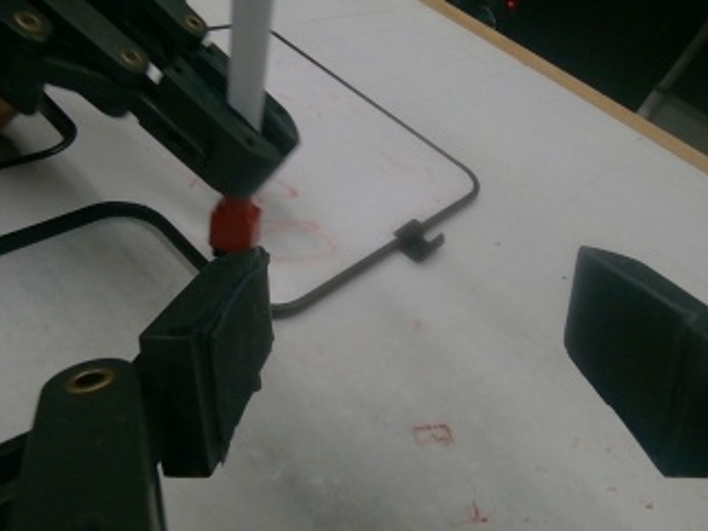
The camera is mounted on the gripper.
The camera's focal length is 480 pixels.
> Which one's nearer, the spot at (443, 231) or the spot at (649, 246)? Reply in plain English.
It's the spot at (443, 231).
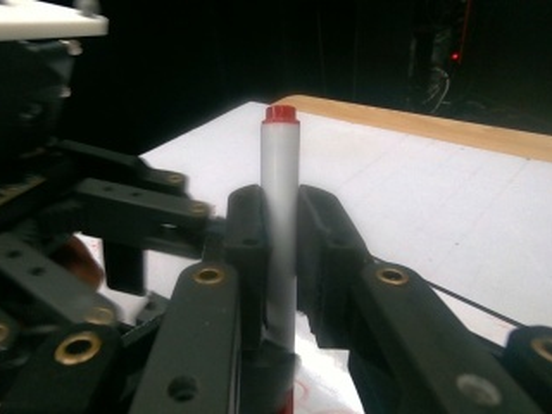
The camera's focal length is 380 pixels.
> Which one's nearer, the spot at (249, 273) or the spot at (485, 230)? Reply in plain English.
It's the spot at (249, 273).
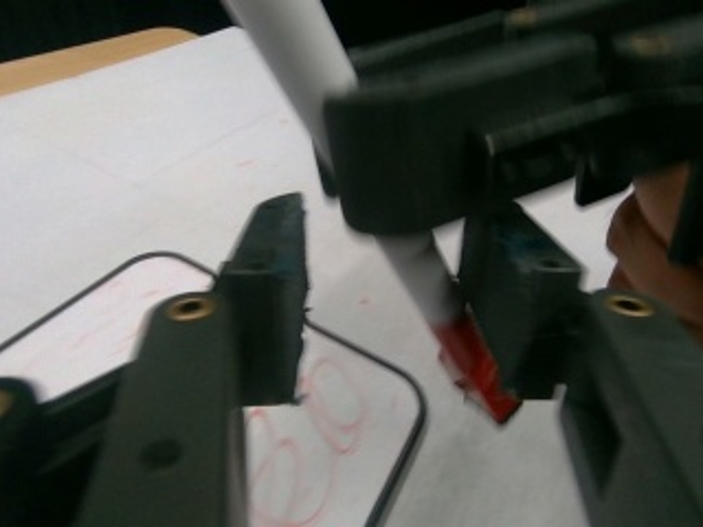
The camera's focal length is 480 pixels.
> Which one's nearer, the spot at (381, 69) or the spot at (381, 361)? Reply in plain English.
It's the spot at (381, 69).
